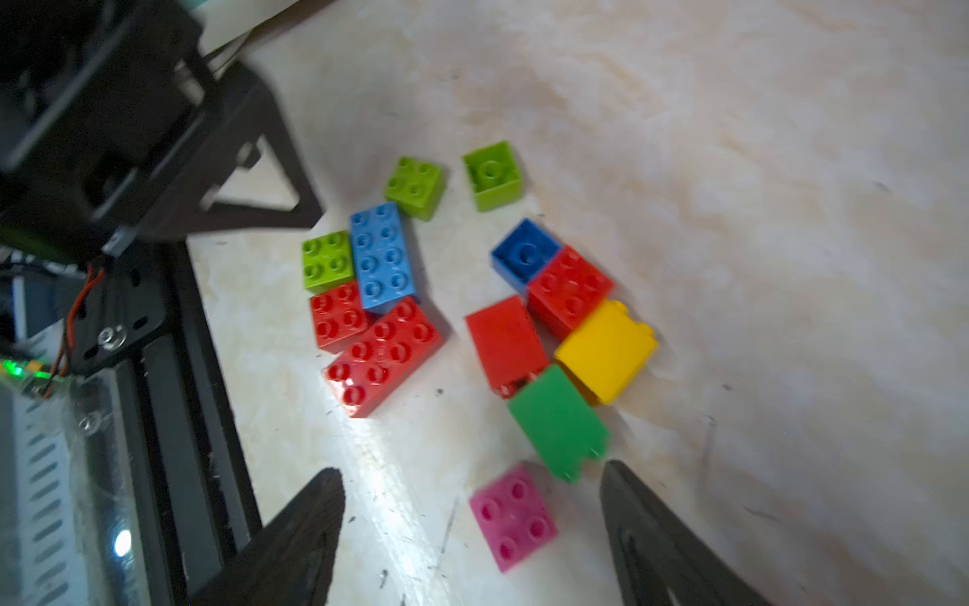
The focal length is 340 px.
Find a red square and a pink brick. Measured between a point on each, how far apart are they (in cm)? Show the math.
Red square: pixel (338, 315), depth ≈ 20.4 cm
Pink brick: pixel (513, 516), depth ≈ 15.8 cm
Offset in the image plane ≈ 13.0 cm
Depth offset = 20.4 − 15.8 = 4.6 cm
Total distance = √(offset in the image plane² + depth offset²) = √(13.0² + 4.6²) = 13.8 cm
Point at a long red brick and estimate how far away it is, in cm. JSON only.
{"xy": [382, 355], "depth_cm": 19.3}
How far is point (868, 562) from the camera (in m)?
0.155
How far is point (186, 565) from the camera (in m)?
0.186
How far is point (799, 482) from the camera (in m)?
0.167
